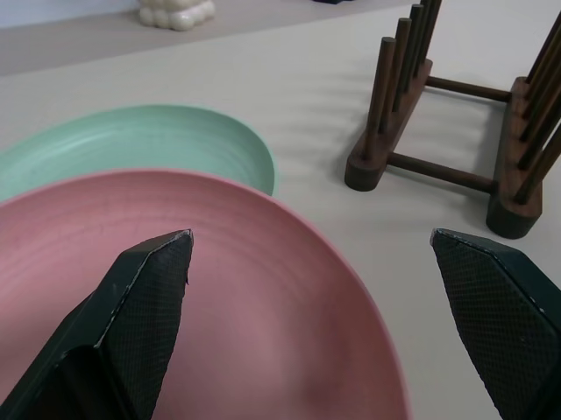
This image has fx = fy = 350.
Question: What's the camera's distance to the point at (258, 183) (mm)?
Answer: 224 millimetres.

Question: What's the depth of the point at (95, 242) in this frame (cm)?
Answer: 17.0 centimetres.

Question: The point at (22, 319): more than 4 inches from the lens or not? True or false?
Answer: True.

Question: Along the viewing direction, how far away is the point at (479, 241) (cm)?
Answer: 8.5 centimetres.

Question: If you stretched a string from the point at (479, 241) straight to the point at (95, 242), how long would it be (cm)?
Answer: 16.4 centimetres.

